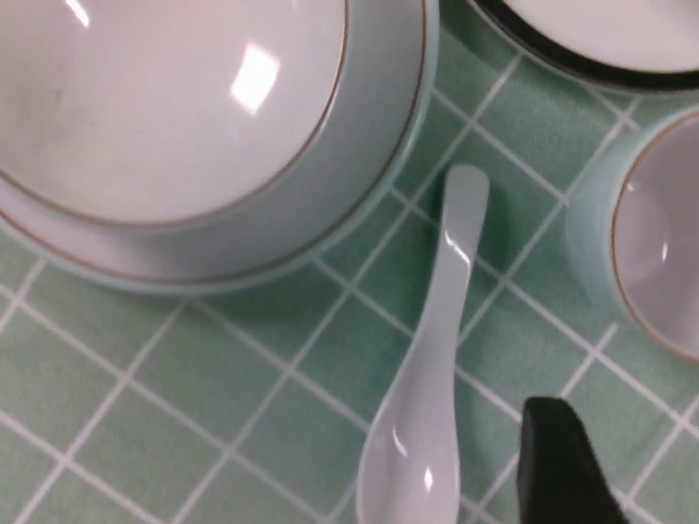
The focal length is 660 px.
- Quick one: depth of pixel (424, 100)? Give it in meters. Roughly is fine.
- I'd estimate 0.24 meters.
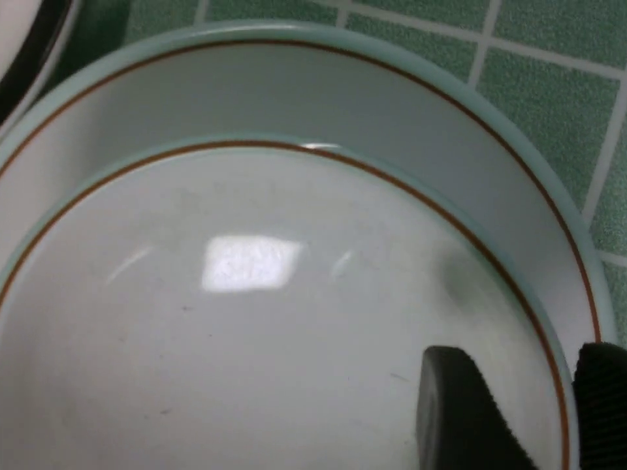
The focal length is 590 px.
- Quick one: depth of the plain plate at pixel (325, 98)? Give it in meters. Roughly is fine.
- I'd estimate 0.15 meters.
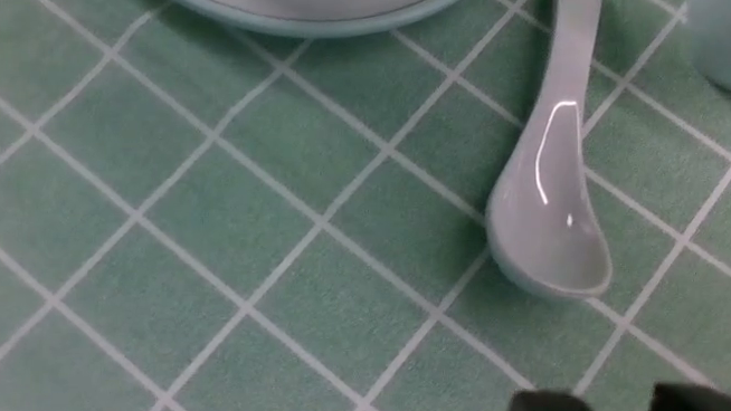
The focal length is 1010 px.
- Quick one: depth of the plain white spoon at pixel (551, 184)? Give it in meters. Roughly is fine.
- I'd estimate 0.36 meters.
